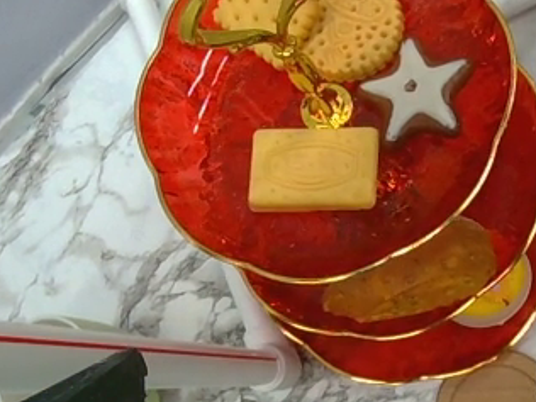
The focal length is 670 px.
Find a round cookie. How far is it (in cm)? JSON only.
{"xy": [355, 41], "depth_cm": 28.2}
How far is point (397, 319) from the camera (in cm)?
35.7
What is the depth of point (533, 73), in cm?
50.0
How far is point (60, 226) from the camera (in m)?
0.585
